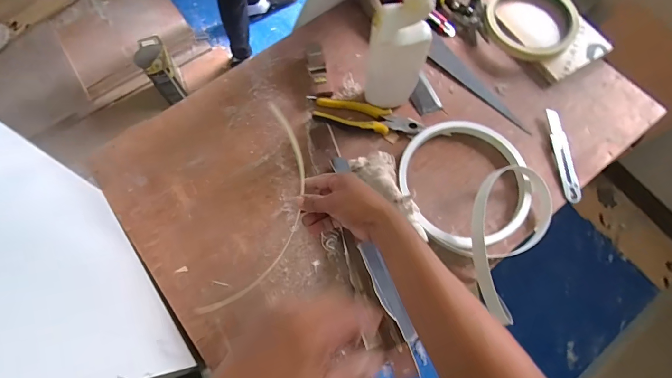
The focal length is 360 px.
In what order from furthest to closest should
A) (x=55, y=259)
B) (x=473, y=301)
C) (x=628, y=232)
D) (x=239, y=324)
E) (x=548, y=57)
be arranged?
(x=628, y=232)
(x=548, y=57)
(x=239, y=324)
(x=55, y=259)
(x=473, y=301)

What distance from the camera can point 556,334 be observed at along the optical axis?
1.287 metres

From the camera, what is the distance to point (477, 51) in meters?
0.760

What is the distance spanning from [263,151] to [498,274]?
1.086m

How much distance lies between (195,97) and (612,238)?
156.2cm

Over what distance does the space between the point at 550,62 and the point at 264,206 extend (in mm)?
635

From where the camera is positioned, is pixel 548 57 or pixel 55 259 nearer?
pixel 55 259

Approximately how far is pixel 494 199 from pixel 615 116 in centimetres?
32.2

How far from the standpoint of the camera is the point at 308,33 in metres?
0.765

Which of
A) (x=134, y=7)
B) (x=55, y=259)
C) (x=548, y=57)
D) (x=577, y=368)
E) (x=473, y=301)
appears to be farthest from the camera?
(x=134, y=7)

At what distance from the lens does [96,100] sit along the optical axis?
1531 mm

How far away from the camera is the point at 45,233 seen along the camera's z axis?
0.446m

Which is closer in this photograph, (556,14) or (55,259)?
(55,259)

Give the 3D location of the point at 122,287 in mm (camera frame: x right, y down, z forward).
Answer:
(-313, 145, 533)

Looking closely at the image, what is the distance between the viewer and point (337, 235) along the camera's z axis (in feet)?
2.034

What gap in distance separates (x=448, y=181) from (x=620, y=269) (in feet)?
3.722

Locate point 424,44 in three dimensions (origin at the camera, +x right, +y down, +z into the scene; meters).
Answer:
(0.141, -0.230, 0.578)

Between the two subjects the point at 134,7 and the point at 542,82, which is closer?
the point at 542,82

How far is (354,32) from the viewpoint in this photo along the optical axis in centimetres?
77.2

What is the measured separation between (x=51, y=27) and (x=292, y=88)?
5.202 feet

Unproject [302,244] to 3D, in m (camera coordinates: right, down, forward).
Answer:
(-0.057, 0.095, 0.619)

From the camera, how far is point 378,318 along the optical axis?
57.0 cm

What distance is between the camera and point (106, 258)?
53.2cm
